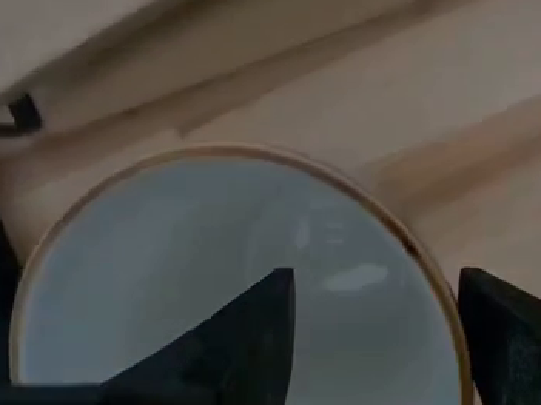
Question: Would a 4 centimeters advance of the TCP along its approach vector fall short of the pale teal mug at (173, 264)? Yes or no?
Answer: No.

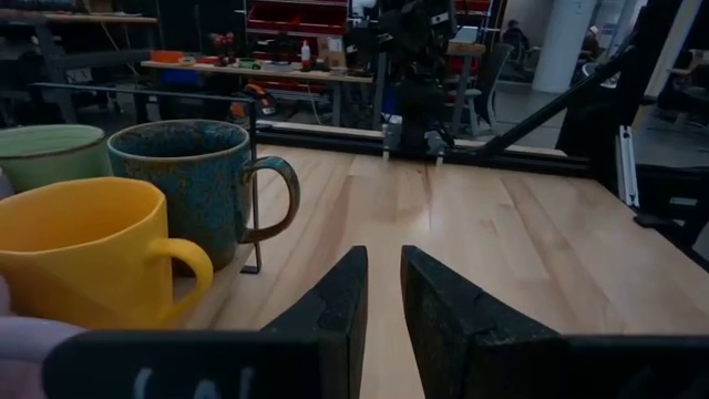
Question: Would a 8 centimeters advance of the TCP along its approach vector fall short of the dark brown speckled mug at (182, 182)? Yes or no?
Answer: Yes.

